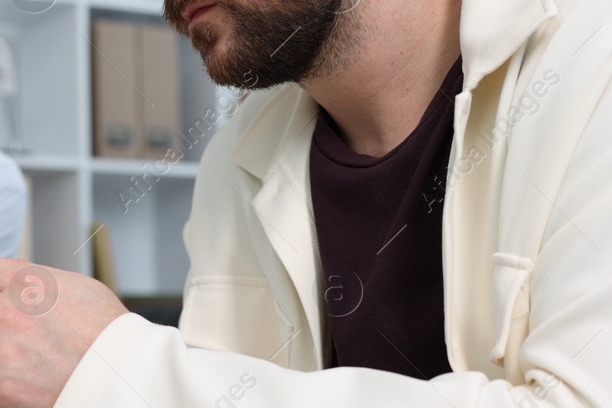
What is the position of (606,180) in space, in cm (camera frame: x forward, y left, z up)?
(69, -20, 2)

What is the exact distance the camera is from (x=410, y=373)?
36.2 inches

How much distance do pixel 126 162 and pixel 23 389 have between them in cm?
199

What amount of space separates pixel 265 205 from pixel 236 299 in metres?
0.11

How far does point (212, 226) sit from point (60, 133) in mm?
1632

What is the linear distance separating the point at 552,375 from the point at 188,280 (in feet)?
1.74

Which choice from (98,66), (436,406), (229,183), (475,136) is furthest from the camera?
(98,66)

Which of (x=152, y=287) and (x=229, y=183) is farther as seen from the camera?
(x=152, y=287)

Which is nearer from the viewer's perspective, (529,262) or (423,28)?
(529,262)

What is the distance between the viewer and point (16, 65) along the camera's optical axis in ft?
8.98

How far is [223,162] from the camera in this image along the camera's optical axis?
1125 millimetres

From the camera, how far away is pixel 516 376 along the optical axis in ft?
2.47

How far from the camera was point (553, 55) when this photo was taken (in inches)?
31.3

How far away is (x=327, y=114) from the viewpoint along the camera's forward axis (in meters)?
1.07

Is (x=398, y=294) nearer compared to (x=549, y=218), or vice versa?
(x=549, y=218)

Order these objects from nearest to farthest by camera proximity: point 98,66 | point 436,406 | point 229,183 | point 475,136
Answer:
1. point 436,406
2. point 475,136
3. point 229,183
4. point 98,66

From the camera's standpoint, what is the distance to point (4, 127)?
267cm

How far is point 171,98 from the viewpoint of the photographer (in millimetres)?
2746

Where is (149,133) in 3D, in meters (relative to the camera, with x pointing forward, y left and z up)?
(2.73, 0.44, 0.20)

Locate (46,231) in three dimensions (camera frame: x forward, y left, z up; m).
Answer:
(2.66, 0.71, -0.08)

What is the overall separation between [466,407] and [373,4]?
46 centimetres

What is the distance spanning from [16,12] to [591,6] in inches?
84.1

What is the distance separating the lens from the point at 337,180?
0.99 meters
